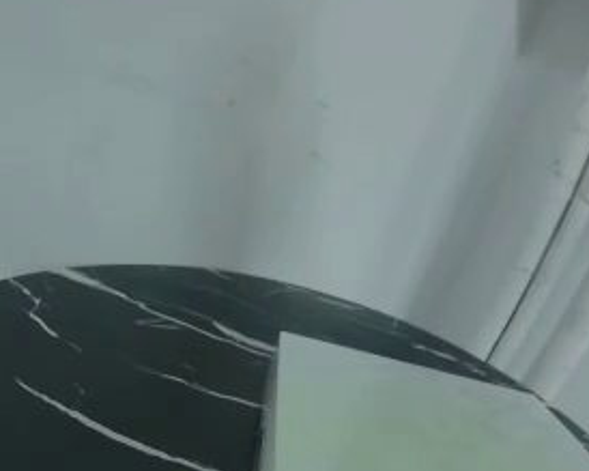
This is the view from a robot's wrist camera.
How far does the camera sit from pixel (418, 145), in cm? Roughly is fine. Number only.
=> 72
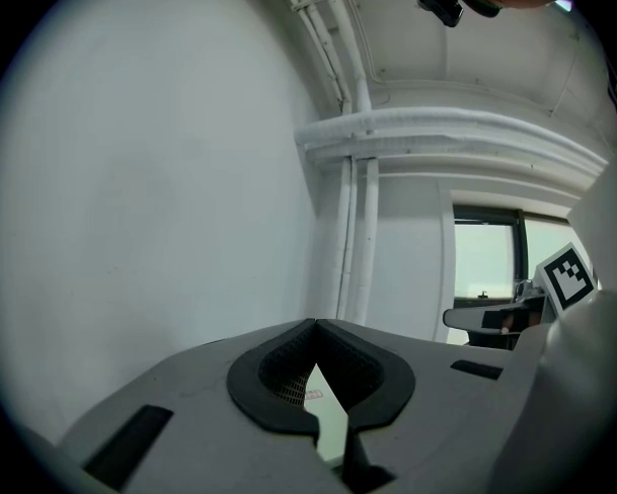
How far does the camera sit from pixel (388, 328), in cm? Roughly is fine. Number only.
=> 96
